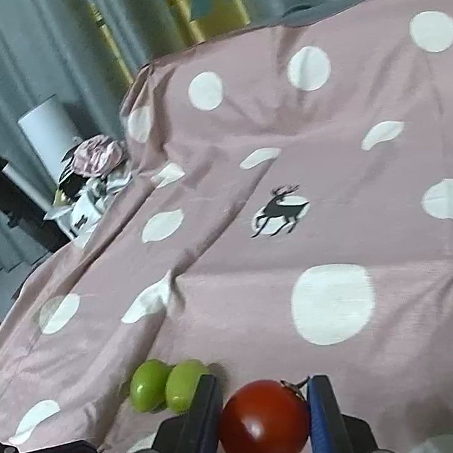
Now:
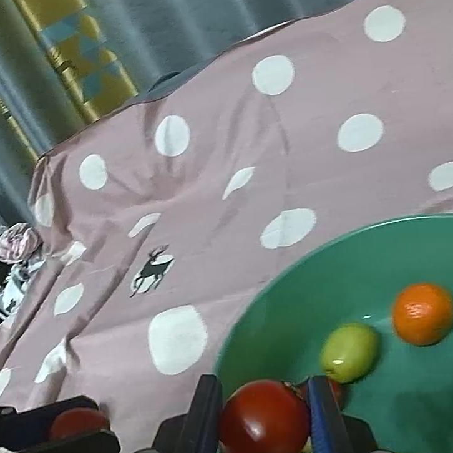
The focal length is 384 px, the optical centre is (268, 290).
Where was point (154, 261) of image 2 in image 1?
[281, 201]
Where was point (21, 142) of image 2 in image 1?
[111, 53]
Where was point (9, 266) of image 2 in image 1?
[84, 179]
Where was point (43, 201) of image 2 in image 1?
[139, 114]
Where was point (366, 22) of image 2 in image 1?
out of view
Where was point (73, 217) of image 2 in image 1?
[172, 136]
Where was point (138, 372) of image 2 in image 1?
[268, 333]
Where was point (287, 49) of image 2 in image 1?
[449, 9]
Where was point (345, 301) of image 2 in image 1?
out of view
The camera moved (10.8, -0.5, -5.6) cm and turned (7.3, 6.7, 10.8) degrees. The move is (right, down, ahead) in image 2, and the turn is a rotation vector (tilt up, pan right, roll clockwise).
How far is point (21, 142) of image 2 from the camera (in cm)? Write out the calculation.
Match in image 1: (111, 53)
Lens distortion: too large to triangulate
Depth by eye ≈ 104.1 cm
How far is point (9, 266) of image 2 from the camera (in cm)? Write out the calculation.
Match in image 1: (84, 179)
Lens distortion: too large to triangulate
Depth by eye ≈ 79.6 cm
